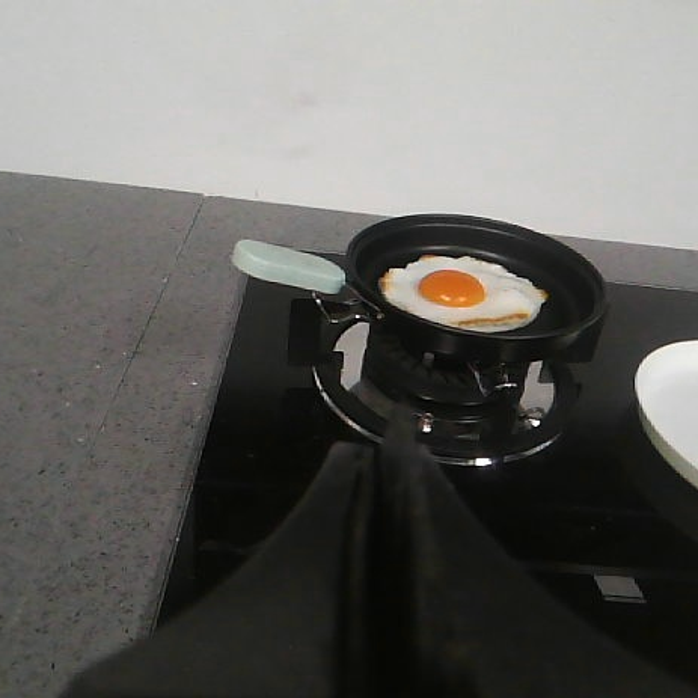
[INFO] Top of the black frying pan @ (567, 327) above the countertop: 11.7 centimeters.
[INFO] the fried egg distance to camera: 45.7 centimeters.
